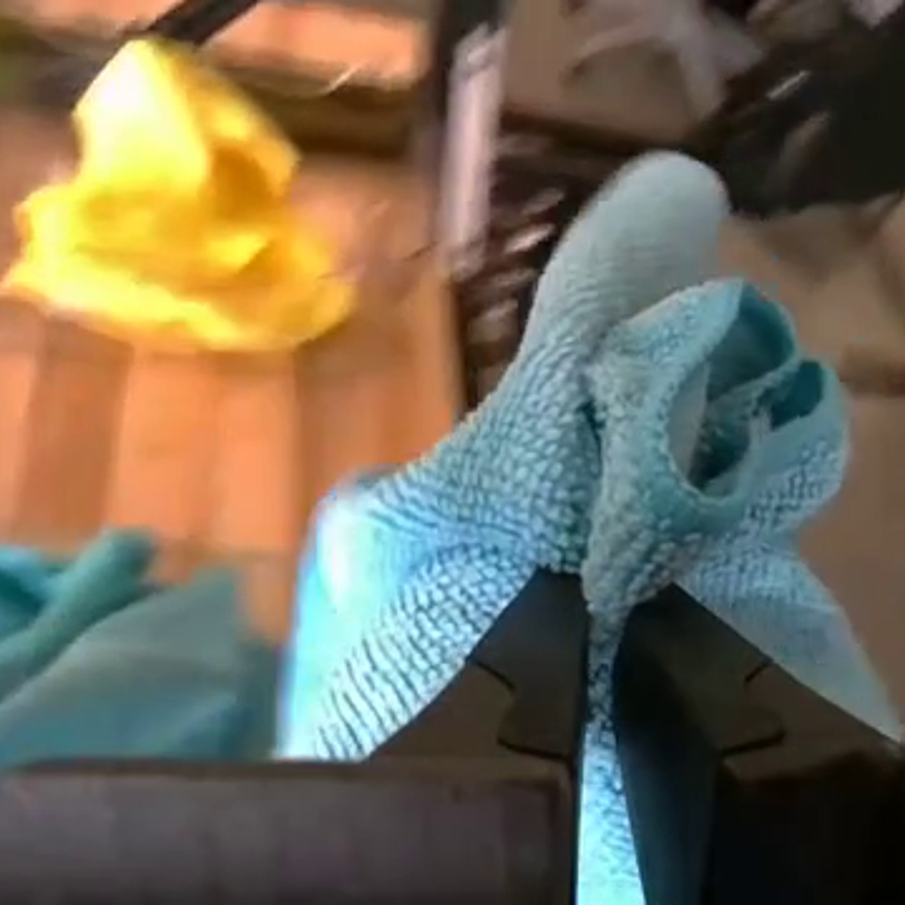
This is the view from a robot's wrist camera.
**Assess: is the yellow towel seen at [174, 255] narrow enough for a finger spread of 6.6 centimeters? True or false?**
false

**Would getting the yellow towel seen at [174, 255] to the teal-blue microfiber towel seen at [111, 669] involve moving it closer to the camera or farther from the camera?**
closer

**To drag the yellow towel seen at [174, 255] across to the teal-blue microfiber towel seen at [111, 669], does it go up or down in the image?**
down

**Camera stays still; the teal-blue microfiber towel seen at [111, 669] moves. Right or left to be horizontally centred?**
right

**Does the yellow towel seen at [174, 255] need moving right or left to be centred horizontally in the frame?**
right

